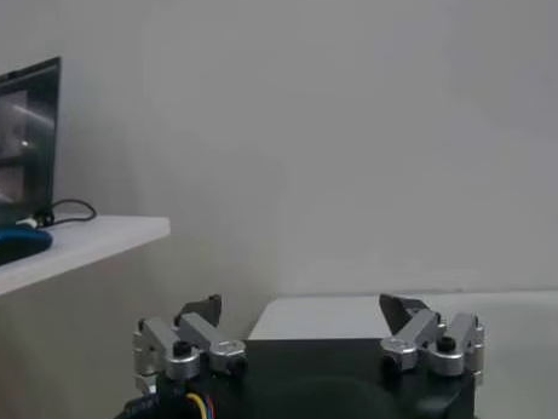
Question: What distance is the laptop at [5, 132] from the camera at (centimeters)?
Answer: 70.2 cm.

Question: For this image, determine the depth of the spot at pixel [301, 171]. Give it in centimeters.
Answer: 69.0 cm.

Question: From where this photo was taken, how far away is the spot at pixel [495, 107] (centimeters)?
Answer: 59.4 cm.

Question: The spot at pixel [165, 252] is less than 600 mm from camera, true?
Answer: No.

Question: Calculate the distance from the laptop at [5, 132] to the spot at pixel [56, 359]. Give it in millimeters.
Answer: 529 mm.

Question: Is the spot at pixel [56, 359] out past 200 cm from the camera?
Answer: No.

